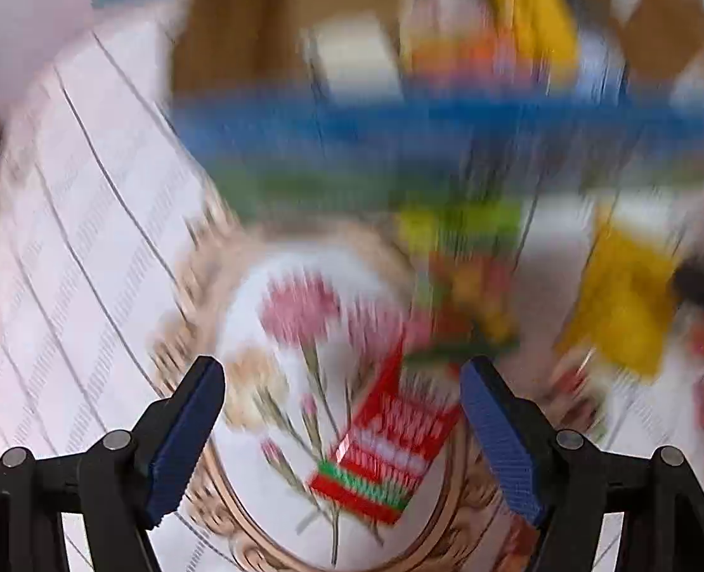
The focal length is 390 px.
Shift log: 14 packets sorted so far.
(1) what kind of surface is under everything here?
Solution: A pale surface printed with lines, flowers and an ornate oval frame.
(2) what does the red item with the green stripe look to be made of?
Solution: It looks like shiny printed plastic or foil wrapper.
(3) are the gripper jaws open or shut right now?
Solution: Open, with a gap between them
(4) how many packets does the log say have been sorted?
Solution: 14 packets
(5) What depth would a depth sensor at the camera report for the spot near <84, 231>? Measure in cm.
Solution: 23.1cm.
